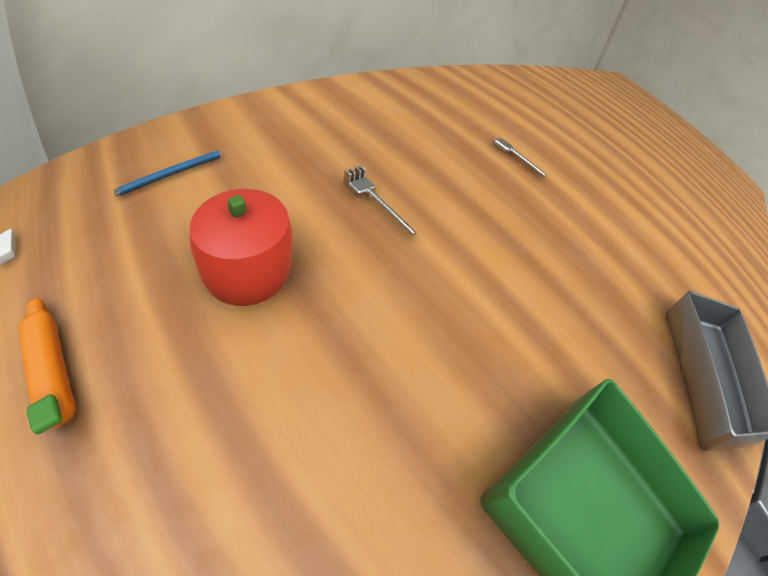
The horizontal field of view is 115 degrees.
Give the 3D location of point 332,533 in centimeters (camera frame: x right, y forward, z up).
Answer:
(-3.4, 21.3, -16.1)

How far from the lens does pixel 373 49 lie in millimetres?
1799

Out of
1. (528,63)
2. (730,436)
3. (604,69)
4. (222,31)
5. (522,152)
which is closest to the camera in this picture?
(730,436)

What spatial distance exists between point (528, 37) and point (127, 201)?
3207mm

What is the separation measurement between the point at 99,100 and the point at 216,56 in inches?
20.74

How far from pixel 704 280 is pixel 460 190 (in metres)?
0.45

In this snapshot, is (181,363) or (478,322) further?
(478,322)

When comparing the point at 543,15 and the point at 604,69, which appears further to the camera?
the point at 604,69

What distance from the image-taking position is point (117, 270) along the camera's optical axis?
29.8 centimetres

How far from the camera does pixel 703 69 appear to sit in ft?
8.30

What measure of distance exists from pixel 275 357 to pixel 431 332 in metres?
0.13

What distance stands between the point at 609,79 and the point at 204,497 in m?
1.74

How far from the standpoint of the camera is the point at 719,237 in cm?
59.4

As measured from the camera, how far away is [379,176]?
0.44 metres

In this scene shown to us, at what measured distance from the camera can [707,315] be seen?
392mm

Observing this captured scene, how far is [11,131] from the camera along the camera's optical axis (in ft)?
1.70

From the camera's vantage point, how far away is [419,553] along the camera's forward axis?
0.21m

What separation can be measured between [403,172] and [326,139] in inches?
4.52

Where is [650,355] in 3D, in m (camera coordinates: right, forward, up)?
(0.302, 0.356, -0.076)

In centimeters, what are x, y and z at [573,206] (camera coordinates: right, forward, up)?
(27.3, 49.7, 11.8)

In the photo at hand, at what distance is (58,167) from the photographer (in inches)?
14.39

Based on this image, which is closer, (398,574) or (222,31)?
(398,574)

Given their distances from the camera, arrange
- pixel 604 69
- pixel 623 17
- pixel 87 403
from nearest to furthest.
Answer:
pixel 87 403, pixel 623 17, pixel 604 69
